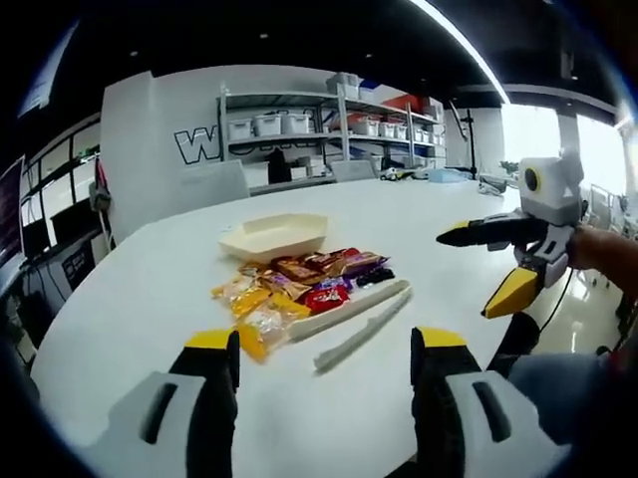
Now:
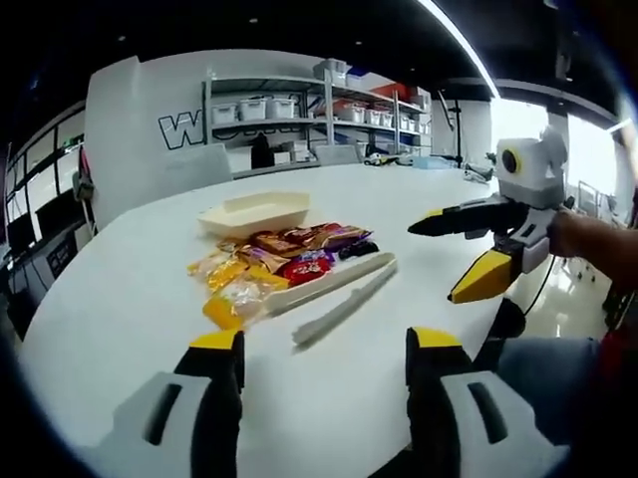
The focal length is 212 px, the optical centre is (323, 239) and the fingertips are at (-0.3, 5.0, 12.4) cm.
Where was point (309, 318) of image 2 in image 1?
[329, 346]
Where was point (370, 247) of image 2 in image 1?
[386, 274]
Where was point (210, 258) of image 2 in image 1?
[234, 284]
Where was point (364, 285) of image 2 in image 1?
[380, 313]
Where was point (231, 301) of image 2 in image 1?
[257, 328]
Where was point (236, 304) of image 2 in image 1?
[261, 331]
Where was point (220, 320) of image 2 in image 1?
[247, 345]
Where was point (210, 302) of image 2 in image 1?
[236, 328]
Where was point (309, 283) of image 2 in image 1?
[329, 311]
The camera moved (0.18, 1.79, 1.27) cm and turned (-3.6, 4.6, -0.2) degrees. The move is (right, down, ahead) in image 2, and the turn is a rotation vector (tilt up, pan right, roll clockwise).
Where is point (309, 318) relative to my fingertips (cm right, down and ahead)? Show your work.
In image 1: (329, 346)
Lens distortion: too large to triangulate
Estimated depth ~ 15.9 cm
Right of the camera ~ -1.1 cm
Down from the camera ~ 6.3 cm
Offset = (right, down, depth) - fingertips = (-1.1, 6.3, 15.9) - (-0.3, 5.0, 12.4) = (-0.8, 1.3, 3.5) cm
Would the fingertips close on that exact spot? no
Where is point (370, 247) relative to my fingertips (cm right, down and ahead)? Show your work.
In image 1: (386, 274)
Lens distortion: too large to triangulate
Estimated depth ~ 25.4 cm
Right of the camera ~ 5.8 cm
Down from the camera ~ 1.0 cm
Offset = (right, down, depth) - fingertips = (5.8, 1.0, 25.4) - (-0.3, 5.0, 12.4) = (6.1, -4.0, 13.0) cm
Would the fingertips close on that exact spot? no
